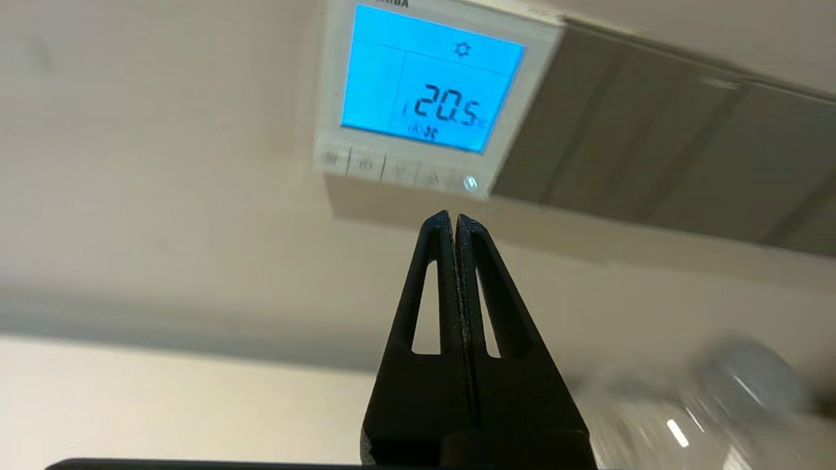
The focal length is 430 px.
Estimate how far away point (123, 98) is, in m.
0.190
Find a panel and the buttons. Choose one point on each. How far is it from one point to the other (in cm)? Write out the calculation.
Panel: pixel (424, 91), depth ≈ 17.1 cm
Buttons: pixel (392, 166), depth ≈ 19.5 cm
Difference in the image plane ≈ 3.0 cm
Depth difference = 19.5 - 17.1 = 2.4 cm
Straight-line distance = √(difference in the image plane² + depth difference²) = √(3.0² + 2.4²) = 3.8 cm
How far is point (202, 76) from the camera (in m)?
0.183
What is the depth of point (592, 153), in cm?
19.4
